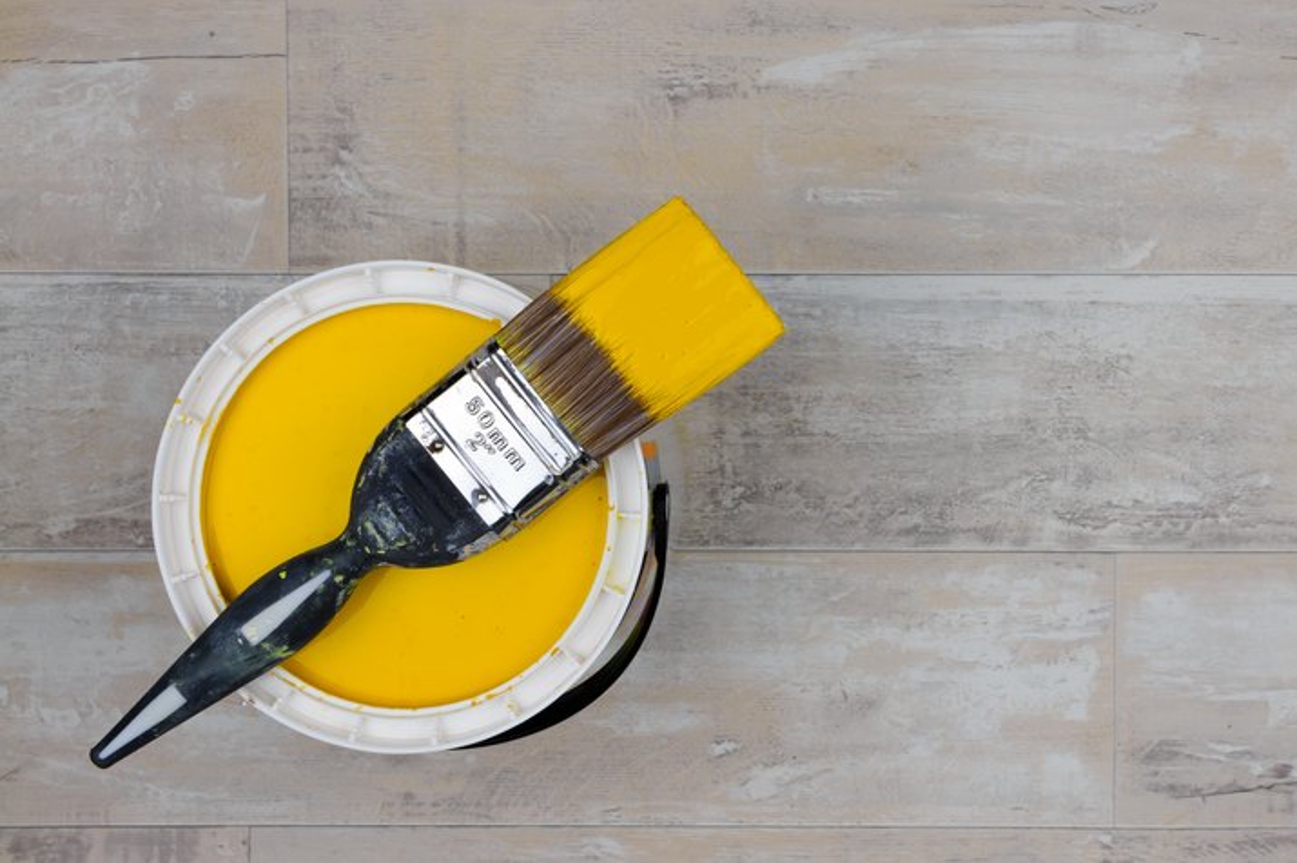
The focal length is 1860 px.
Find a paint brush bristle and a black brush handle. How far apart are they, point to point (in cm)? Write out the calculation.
Paint brush bristle: at (639, 329), depth ~ 56.5 cm
Black brush handle: at (243, 642), depth ~ 58.1 cm
Difference in the image plane ~ 15.8 cm
Depth difference = 58.1 - 56.5 = 1.6 cm
Straight-line distance = sqrt(difference in the image plane**2 + depth difference**2) = sqrt(15.8**2 + 1.6**2) = 15.9 cm
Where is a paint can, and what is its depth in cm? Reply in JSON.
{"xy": [443, 722], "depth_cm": 60.7}
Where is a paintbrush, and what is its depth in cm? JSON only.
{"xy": [494, 443], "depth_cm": 57.2}
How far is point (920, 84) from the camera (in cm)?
71.6
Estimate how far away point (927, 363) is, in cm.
71.8
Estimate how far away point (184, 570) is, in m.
0.606
